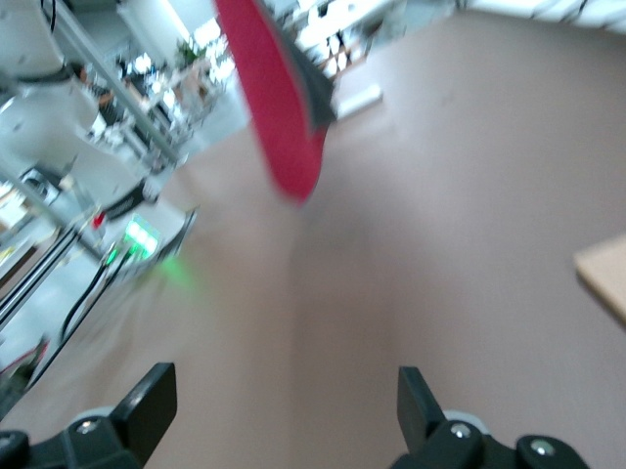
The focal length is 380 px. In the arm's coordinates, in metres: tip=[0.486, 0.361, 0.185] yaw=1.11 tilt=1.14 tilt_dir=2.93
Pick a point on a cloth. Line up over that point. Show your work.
Cloth: at (279, 108)
Going straight down, the gripper lands: below the picture
Error right in the picture ≈ 0.002 m
Error up in the picture ≈ 0.260 m
Picture right, in the arm's axes = (cos(yaw), sin(yaw)) = (cos(1.11), sin(1.11)) = (0.445, 0.896)
Picture up, in the arm's axes = (-sin(yaw), cos(yaw)) = (-0.896, 0.445)
Move = error right · picture right + error up · picture up = 0.002 · (0.445, 0.896) + 0.260 · (-0.896, 0.445) = (-0.232, 0.117) m
Goal = tip + move = (0.486, 0.361) + (-0.232, 0.117) = (0.254, 0.478) m
Distance to move = √((-0.232)² + 0.117²) = 0.260 m
Lined up before moving (within 0.02 m)? 0.260 ≥ 0.02, so no
